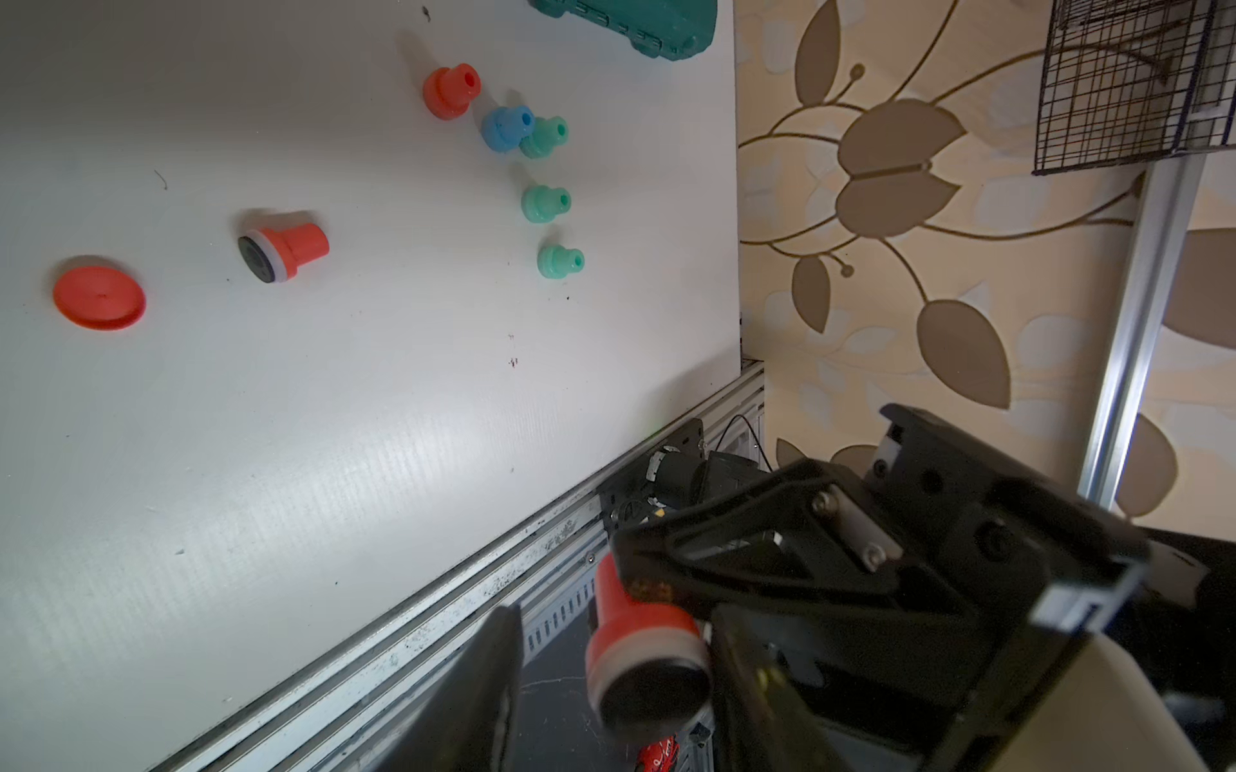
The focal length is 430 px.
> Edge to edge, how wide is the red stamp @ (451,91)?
4 cm
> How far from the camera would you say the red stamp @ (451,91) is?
27 cm
